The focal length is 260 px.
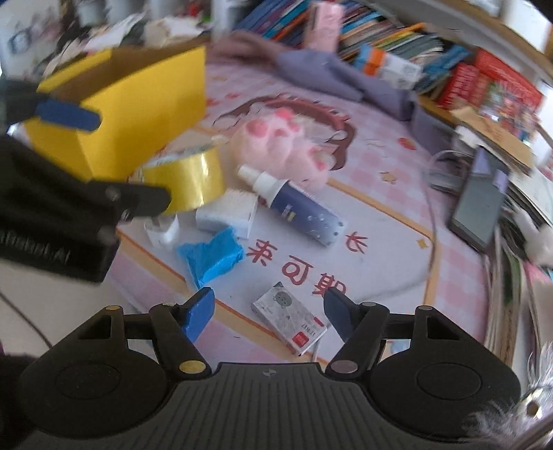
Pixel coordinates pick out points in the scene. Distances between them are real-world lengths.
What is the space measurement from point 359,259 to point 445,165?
30.5 cm

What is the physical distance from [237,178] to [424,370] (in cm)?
27.4

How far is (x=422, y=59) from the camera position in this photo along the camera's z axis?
1.406ft

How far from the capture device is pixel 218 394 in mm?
46

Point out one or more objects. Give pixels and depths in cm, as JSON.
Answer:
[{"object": "small grey card pack", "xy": [290, 317], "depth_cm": 19.1}]

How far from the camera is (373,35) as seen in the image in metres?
0.46

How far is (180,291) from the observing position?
20.8 centimetres

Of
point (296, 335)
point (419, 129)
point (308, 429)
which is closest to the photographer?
point (308, 429)

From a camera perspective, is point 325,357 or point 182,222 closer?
point 325,357

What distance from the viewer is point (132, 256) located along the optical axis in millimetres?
223

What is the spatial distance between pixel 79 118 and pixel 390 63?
0.60 meters

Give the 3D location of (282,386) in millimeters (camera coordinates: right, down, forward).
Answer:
(3, 34, 49)

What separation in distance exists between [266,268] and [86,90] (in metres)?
0.46

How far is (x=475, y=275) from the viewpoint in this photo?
244mm

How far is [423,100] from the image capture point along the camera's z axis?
477 mm

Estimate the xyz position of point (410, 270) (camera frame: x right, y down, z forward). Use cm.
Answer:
(15.1, 4.2, 24.2)

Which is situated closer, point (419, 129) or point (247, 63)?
point (419, 129)

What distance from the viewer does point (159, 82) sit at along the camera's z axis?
0.26 metres
